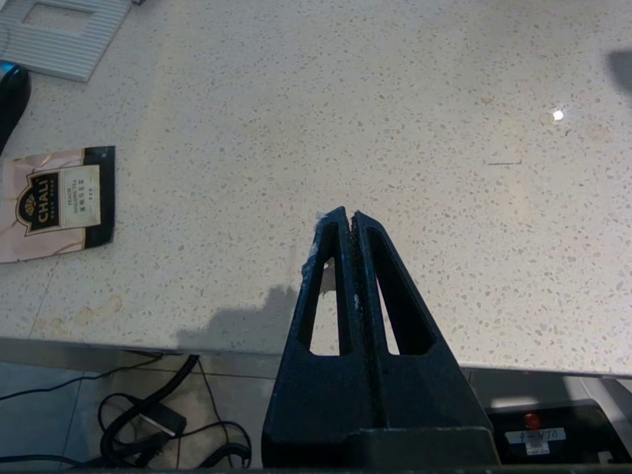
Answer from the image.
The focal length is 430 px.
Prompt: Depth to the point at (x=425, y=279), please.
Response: 30.9 centimetres.

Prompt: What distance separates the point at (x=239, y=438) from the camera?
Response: 108.6 centimetres.

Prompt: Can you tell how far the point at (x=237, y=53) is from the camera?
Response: 39.5 centimetres.

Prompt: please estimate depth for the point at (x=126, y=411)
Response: 111.7 centimetres.

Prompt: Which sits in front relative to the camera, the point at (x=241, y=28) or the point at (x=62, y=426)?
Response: The point at (x=241, y=28).

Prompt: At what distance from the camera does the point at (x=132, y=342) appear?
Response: 31.1 centimetres.

